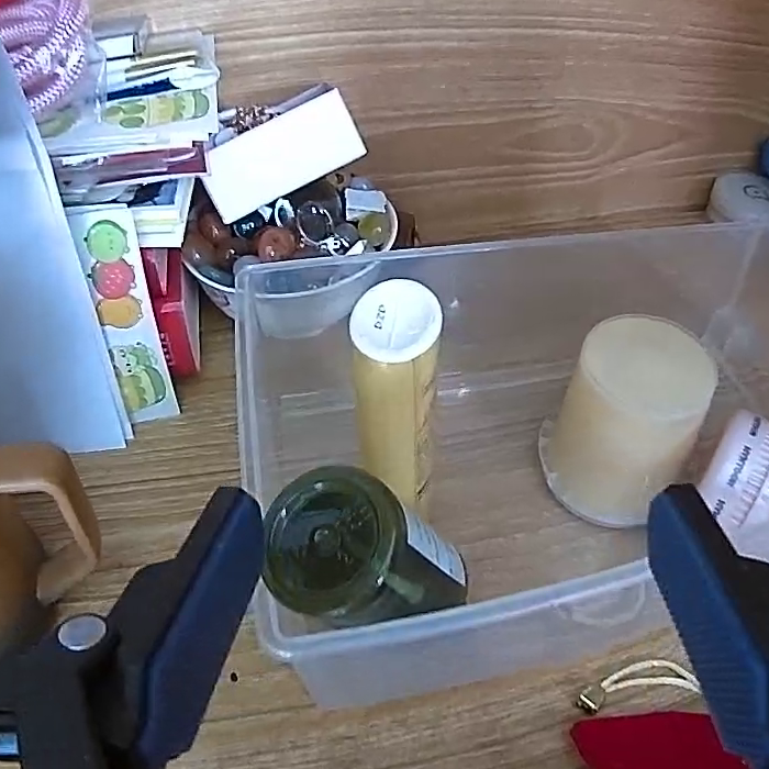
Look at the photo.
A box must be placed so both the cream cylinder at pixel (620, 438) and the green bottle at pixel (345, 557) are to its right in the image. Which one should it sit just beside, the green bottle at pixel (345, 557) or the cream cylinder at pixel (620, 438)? the green bottle
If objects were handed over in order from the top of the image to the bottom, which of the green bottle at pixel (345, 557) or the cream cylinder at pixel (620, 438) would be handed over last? the green bottle
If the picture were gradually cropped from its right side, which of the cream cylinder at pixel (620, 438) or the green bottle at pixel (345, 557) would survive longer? the green bottle
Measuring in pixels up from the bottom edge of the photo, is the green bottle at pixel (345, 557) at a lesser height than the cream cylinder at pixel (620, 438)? yes
